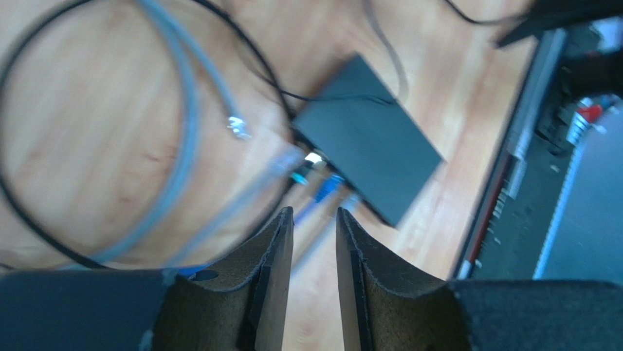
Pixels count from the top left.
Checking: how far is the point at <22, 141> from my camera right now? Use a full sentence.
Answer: From the viewpoint of this photo, the point at <22, 141> is 233 mm away.
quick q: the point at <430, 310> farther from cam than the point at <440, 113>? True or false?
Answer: false
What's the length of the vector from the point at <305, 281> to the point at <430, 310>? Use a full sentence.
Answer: The point at <305, 281> and the point at <430, 310> are 304 mm apart.
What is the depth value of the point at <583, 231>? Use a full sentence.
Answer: The range from the camera to the point at <583, 231> is 504 mm.
